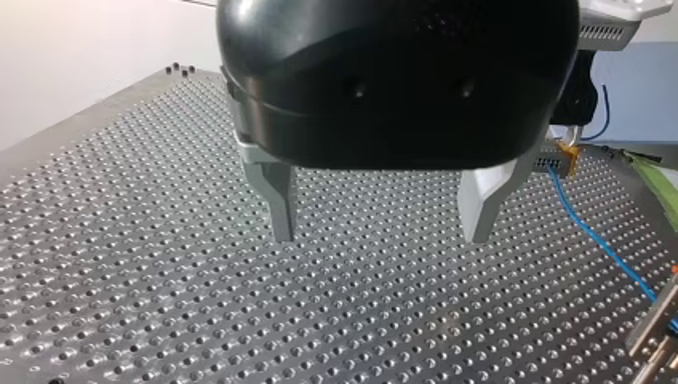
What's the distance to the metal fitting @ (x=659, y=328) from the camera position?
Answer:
The distance from the camera to the metal fitting @ (x=659, y=328) is 24.5cm.
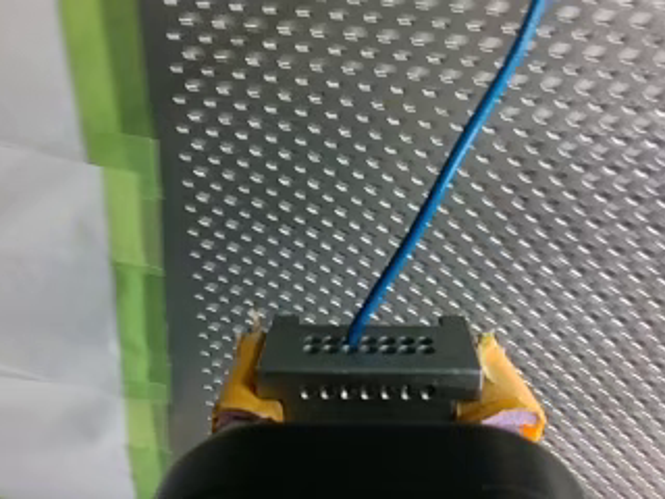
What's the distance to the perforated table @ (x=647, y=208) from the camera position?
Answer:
The distance from the camera to the perforated table @ (x=647, y=208) is 40.7cm.
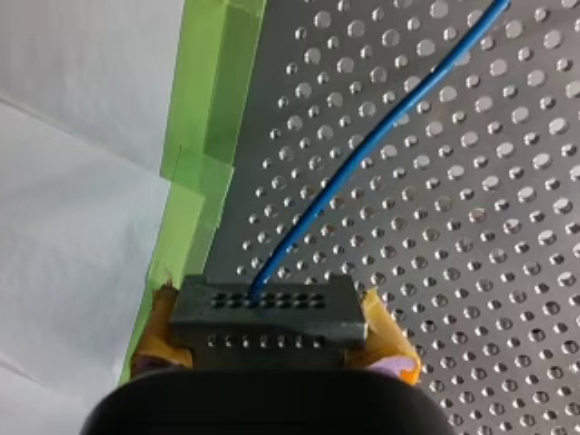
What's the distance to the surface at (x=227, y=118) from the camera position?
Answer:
The distance from the camera to the surface at (x=227, y=118) is 34.9cm.
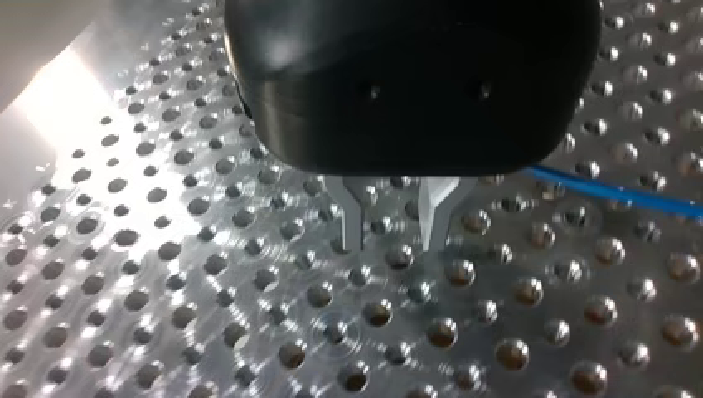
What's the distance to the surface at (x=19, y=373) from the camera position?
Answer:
The distance from the camera to the surface at (x=19, y=373) is 16.4cm.
